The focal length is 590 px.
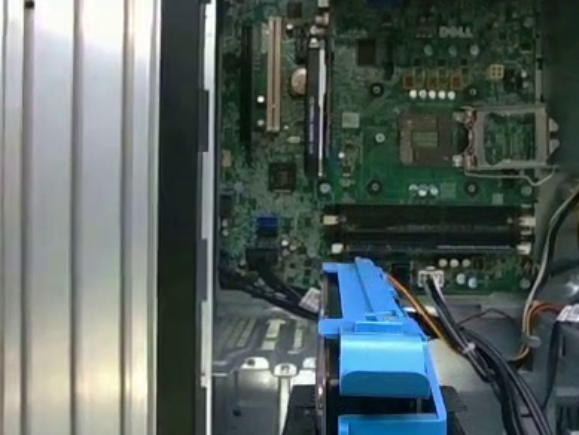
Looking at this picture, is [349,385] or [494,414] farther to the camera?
[494,414]

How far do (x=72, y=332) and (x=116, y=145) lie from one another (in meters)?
0.16

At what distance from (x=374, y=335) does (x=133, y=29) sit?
1.376 feet

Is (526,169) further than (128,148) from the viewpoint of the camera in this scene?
No

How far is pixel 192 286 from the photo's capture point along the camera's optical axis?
305 mm

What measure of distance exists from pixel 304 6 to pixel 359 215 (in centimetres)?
16.7

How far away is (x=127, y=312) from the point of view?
19.31 inches

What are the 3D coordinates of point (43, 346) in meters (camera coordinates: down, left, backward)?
(0.103, 0.197, -0.494)

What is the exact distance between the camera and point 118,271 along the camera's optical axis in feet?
1.60

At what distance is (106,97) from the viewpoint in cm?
48.2

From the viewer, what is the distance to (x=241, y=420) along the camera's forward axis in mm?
488

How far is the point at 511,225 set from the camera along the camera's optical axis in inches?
17.42

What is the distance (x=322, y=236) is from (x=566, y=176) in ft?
0.66

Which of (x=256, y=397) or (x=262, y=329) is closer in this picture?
(x=262, y=329)

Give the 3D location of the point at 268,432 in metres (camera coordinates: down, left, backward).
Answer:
(0.174, 0.016, -0.487)

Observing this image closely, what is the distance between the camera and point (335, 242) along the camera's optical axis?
445 millimetres

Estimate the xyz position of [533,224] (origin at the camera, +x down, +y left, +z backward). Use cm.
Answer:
(0.5, -18.3, -43.0)

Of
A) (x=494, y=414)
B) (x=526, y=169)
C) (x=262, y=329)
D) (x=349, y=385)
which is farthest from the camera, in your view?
(x=494, y=414)

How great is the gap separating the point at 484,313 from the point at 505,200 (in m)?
0.09

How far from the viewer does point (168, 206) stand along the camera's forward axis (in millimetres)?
303

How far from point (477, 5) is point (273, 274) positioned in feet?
0.86

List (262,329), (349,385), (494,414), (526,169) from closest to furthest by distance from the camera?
1. (349,385)
2. (262,329)
3. (526,169)
4. (494,414)

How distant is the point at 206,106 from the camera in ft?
1.00
